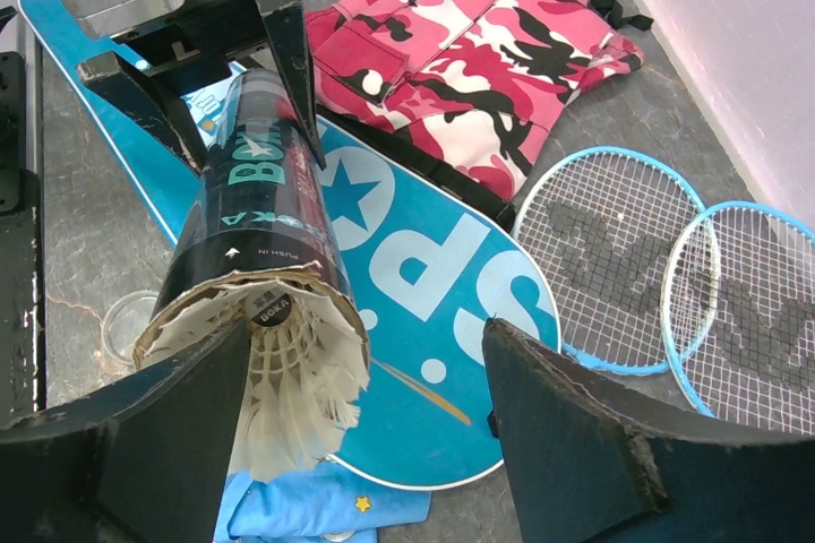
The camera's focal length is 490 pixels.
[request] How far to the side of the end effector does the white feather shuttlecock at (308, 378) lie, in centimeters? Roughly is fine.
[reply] The off-center distance of the white feather shuttlecock at (308, 378) from the gripper centerline is 2 cm left.
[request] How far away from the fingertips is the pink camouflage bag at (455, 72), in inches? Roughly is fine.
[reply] Right now, the pink camouflage bag at (455, 72) is 17 in from the gripper tips.
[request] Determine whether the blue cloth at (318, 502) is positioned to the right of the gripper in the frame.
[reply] No
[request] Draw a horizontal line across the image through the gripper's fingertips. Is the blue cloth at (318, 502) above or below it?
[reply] The blue cloth at (318, 502) appears below the gripper's fingertips in the image.
